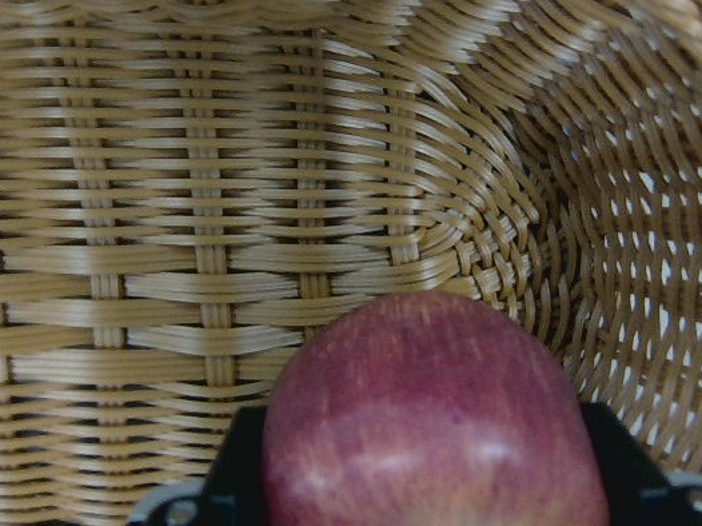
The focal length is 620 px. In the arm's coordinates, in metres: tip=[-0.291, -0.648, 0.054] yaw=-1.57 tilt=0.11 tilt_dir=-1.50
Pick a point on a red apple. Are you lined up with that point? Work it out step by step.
Red apple: at (431, 421)
Going straight down, the gripper lands at: (397, 370)
Gap right in the picture ≈ -0.005 m, ignoring height (the point only appears right of the landing spot because of the viewpoint)
Gap up in the picture ≈ 0.021 m, ignoring height (the point only appears below the landing spot because of the viewpoint)
Picture right, in the arm's axes = (cos(yaw), sin(yaw)) = (cos(-1.57), sin(-1.57)) = (0.001, -1.000)
Picture up, in the arm's axes = (-sin(yaw), cos(yaw)) = (1.000, 0.001)
Move = gap right · picture right + gap up · picture up = -0.005 · (0.001, -1.000) + 0.021 · (1.000, 0.001) = (0.021, 0.005) m
New position = tip + move = (-0.291, -0.648) + (0.021, 0.005) = (-0.270, -0.643) m
Length of the move = √(0.021² + 0.005²) = 0.022 m
Lined up (within 0.02 m)? 0.022 ≥ 0.02, so no
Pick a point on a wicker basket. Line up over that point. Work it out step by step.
Wicker basket: at (212, 152)
Going straight down, the gripper lands at: (397, 370)
Gap right in the picture ≈ -0.054 m
Gap up in the picture ≈ 0.072 m
Picture right, in the arm's axes = (cos(yaw), sin(yaw)) = (cos(-1.57), sin(-1.57)) = (0.001, -1.000)
Picture up, in the arm's axes = (-sin(yaw), cos(yaw)) = (1.000, 0.001)
Move = gap right · picture right + gap up · picture up = -0.054 · (0.001, -1.000) + 0.072 · (1.000, 0.001) = (0.072, 0.054) m
New position = tip + move = (-0.291, -0.648) + (0.072, 0.054) = (-0.219, -0.594) m
Length of the move = √(0.072² + 0.054²) = 0.090 m
Lined up already (within 0.02 m)? 0.090 ≥ 0.02, so no
